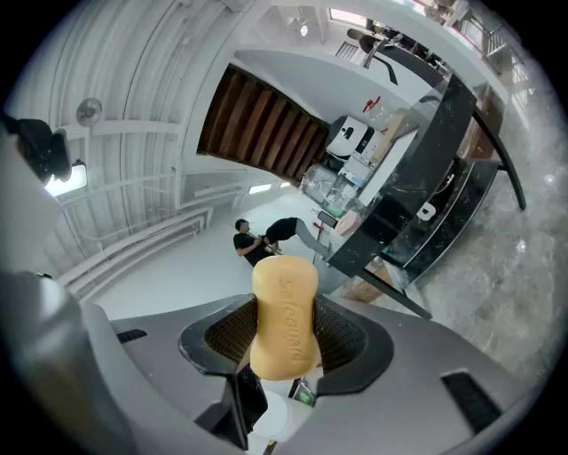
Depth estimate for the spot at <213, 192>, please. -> 6.8 feet
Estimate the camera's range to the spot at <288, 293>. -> 0.3 feet
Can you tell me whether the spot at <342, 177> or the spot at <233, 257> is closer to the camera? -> the spot at <342, 177>
